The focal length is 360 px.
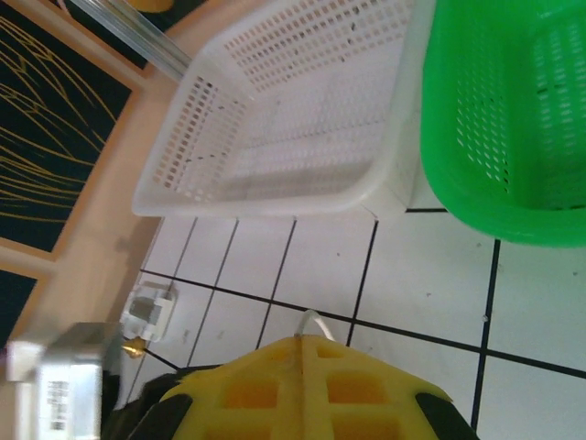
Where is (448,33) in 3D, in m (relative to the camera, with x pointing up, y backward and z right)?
(0.123, -0.232, 0.101)

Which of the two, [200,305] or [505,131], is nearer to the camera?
[505,131]

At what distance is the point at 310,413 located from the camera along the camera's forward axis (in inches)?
2.28

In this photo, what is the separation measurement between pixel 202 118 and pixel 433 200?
333 millimetres

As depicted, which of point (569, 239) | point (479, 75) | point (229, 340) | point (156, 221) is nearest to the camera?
point (569, 239)

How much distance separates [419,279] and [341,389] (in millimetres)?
225

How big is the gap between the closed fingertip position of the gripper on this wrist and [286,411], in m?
0.035

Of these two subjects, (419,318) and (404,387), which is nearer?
(404,387)

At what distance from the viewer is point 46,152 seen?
0.548 m

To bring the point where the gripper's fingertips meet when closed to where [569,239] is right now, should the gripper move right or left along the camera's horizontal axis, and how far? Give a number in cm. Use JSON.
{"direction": "right", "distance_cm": 10.9}

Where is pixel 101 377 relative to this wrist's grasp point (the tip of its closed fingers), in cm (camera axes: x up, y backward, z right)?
(-3.2, -6.3, -8.6)

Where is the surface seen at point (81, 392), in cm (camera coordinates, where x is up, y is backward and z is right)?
(-7.1, -15.0, -8.8)

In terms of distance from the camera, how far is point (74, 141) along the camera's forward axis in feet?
1.887

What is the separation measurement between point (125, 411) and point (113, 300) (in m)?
0.460

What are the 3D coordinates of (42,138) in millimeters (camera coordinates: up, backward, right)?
(129, -544, -380)

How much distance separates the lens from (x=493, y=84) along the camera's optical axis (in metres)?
0.265

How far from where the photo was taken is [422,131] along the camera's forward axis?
8.21 inches

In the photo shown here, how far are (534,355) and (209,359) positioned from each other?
0.304m

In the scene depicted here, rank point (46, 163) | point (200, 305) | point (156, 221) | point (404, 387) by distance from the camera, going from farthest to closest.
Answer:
1. point (156, 221)
2. point (46, 163)
3. point (200, 305)
4. point (404, 387)

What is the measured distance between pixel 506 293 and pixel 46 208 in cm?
61.0

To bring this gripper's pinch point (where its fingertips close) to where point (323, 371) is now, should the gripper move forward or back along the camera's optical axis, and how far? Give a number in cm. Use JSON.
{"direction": "back", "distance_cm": 2.2}

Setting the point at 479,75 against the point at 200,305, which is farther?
the point at 200,305

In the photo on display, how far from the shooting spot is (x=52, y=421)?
14.8 centimetres

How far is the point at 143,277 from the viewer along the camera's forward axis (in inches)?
22.08

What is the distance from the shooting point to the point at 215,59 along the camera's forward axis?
498mm

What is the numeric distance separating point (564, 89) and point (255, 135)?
13.77 inches

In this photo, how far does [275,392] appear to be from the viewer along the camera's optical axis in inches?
2.67
